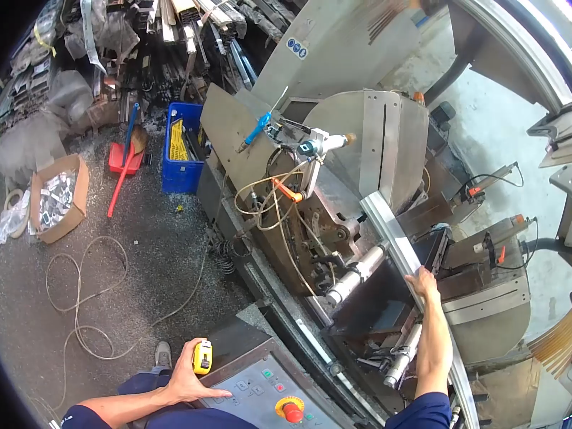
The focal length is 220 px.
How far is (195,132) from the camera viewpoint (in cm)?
175.2

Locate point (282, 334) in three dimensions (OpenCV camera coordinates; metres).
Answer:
(-0.037, 0.872, 1.427)

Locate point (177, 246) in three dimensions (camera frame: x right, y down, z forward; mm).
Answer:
(-755, 212, 1378)

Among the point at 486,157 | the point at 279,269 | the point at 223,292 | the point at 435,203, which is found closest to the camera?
the point at 435,203

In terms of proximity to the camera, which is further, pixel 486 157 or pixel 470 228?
pixel 470 228

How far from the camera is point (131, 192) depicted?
1.339 m

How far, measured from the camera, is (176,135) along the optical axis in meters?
1.440

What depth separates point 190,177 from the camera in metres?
1.439

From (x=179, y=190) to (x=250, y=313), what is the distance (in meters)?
1.067

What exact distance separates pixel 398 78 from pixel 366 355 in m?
2.503

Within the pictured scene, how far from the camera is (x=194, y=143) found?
1711 millimetres

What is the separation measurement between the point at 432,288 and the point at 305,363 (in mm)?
1180

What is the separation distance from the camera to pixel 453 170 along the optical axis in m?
1.307

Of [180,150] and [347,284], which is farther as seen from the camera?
[180,150]

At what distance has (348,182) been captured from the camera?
2.546 feet

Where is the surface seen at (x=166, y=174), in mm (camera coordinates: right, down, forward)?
(-809, -267, 1308)

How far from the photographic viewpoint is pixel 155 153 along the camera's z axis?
1.571 meters

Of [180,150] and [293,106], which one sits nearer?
[293,106]

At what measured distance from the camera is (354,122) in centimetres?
67.9

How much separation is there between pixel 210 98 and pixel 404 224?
983mm

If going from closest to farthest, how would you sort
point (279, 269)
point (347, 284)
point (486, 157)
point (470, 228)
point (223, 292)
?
point (347, 284) < point (279, 269) < point (223, 292) < point (486, 157) < point (470, 228)

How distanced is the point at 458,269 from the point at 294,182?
0.670m

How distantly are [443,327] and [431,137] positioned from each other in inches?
66.40
